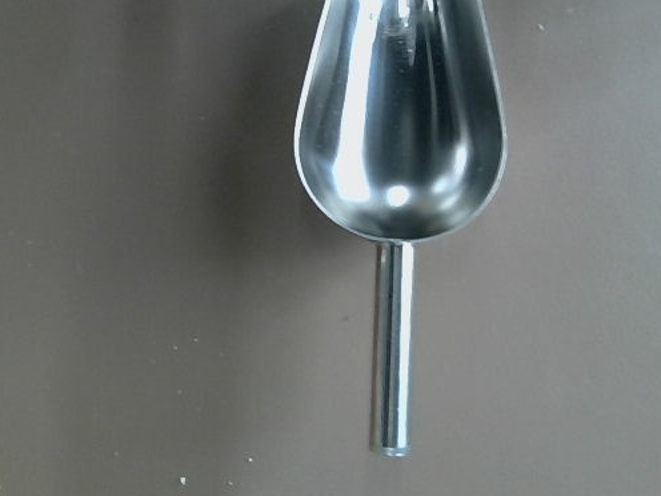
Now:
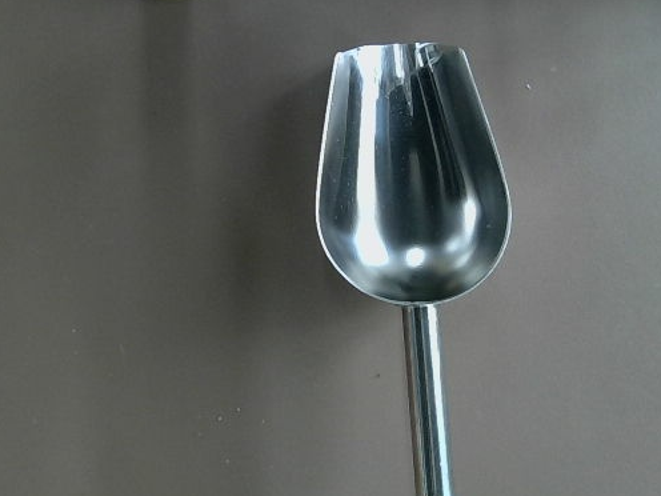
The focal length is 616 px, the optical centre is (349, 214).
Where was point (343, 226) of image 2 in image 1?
[324, 155]
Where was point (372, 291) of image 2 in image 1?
[347, 224]
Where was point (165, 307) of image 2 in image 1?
[131, 225]
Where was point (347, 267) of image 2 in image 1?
[323, 197]
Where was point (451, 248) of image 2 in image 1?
[437, 189]
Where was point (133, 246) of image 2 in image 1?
[103, 157]
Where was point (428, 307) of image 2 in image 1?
[404, 245]
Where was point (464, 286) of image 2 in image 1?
[446, 227]
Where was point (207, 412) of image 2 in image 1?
[166, 338]
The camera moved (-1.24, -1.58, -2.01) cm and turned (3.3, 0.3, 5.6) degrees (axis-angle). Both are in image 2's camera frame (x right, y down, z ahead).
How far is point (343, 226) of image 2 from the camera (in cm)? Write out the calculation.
Match in image 1: (324, 155)
Lens distortion: small
Corrected for the turn = (324, 155) rotated by (-3.3, -0.3, -5.6) degrees = (317, 193)
Shift in y = 193 - 226 = -33 px
Pixels from centre = 193 - 214 = -21 px
Depth = (focal length * move down - pixels from centre * move ahead) / shift = (616 * (-1.58) - (-21) * (-2.01)) / (-33) = (-973.28 - 42.21) / (-33) = -1015.49 / (-33) = 30.8 cm
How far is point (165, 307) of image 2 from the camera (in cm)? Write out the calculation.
Match in image 1: (131, 225)
Lens distortion: small
Corrected for the turn = (131, 225) rotated by (-3.3, -0.3, -5.6) degrees = (130, 282)
Shift in x = 130 - 165 = -35 px
Pixels from centre = 130 - 349 = -219 px
Depth = (focal length * move right - pixels from centre * move ahead) / shift = (616 * (-1.24) - (-219) * (-2.01)) / (-35) = (-763.84 - 440.19) / (-35) = -1204.03 / (-35) = 34.4 cm
